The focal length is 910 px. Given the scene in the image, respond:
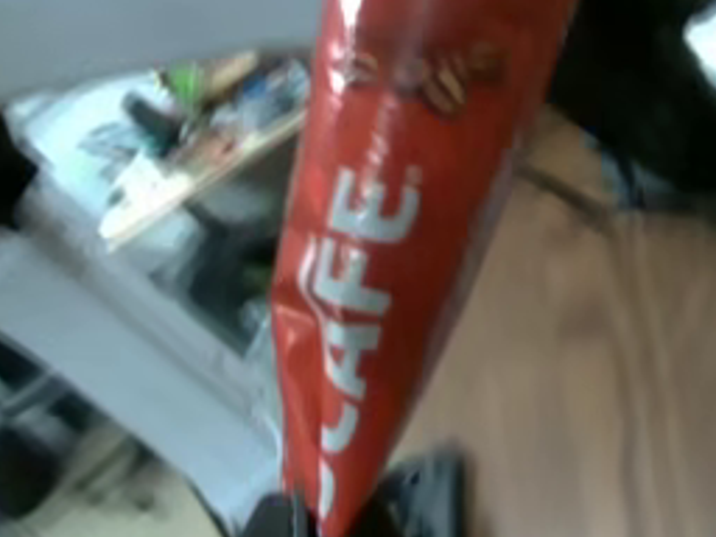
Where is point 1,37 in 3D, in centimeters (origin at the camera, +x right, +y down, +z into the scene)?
(-14.1, -9.1, 34.6)

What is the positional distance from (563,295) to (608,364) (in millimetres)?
105

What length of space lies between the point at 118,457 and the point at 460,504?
99.04 inches

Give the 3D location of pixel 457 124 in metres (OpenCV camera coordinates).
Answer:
(0.009, -0.014, 0.086)

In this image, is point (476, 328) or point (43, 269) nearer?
point (43, 269)

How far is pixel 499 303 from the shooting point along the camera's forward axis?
785 millimetres

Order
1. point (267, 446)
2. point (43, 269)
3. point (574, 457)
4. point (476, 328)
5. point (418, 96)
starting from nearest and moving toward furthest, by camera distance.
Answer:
point (418, 96), point (43, 269), point (267, 446), point (574, 457), point (476, 328)

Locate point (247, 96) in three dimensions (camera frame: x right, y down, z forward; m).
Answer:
(-0.271, -0.422, 2.190)

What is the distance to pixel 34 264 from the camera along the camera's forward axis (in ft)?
1.29

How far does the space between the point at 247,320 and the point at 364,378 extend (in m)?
2.64

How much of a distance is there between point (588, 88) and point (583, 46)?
1.8 centimetres

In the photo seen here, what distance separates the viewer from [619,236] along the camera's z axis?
0.74 meters

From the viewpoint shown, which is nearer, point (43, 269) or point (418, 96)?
point (418, 96)

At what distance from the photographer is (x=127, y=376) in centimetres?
42.1

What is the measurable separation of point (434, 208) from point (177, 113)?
2350mm

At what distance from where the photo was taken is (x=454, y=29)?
0.277ft

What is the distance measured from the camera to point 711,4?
413 millimetres

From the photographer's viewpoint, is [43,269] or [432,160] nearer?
[432,160]

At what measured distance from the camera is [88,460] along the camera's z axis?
3044 mm

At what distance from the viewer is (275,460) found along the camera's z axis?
17.77 inches

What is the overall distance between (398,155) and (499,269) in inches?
29.55

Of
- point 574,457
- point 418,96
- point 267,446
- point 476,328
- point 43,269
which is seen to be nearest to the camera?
point 418,96

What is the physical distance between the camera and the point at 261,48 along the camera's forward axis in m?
0.36
